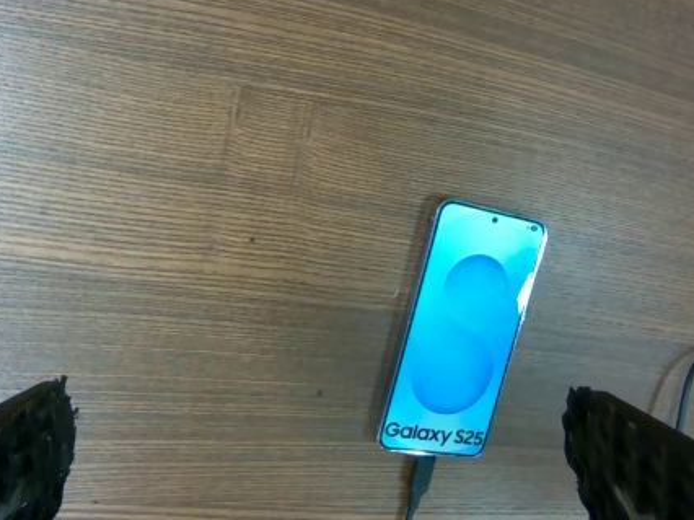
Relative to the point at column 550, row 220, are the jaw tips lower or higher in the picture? lower
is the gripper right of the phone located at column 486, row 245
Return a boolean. false
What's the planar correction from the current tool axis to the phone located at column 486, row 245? right: 8.7 cm; down: 6.6 cm
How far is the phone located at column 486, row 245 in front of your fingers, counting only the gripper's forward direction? 18.9 cm
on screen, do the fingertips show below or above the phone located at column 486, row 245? below
